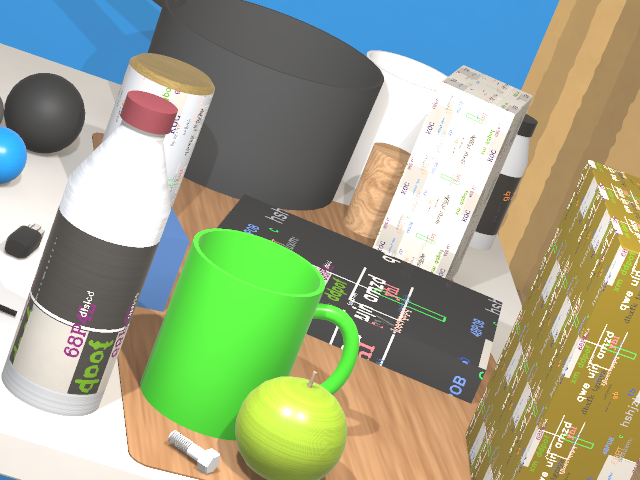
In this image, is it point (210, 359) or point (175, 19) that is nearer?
point (210, 359)

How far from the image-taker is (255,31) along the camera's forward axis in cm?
165.0

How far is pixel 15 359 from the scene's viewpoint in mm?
1058

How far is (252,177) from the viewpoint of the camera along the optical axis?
58.97 inches

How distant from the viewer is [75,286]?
102.8 cm

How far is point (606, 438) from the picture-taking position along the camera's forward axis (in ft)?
3.471

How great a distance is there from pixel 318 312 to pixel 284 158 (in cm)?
40.1

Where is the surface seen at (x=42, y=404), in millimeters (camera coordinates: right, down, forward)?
(-161, 95, 1054)

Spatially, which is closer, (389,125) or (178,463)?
(178,463)

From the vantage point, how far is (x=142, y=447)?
105.6 centimetres

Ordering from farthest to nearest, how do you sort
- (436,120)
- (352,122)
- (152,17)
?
(152,17) → (352,122) → (436,120)

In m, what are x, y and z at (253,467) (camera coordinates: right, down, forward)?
(-0.039, 0.133, 1.061)

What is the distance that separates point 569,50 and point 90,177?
3.235 metres

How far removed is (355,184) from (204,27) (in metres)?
0.196

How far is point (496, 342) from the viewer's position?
1.423 meters

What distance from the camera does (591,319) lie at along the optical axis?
103.2 cm

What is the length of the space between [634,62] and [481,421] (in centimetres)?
294.5
